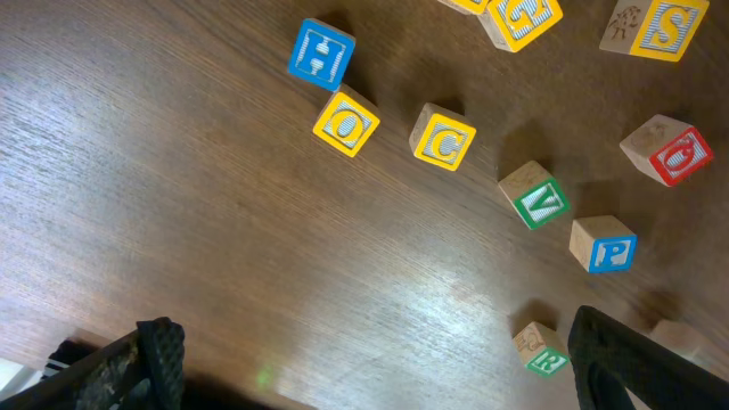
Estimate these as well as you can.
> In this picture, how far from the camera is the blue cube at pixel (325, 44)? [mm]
200 mm
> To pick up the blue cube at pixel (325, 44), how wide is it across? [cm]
2.9 cm
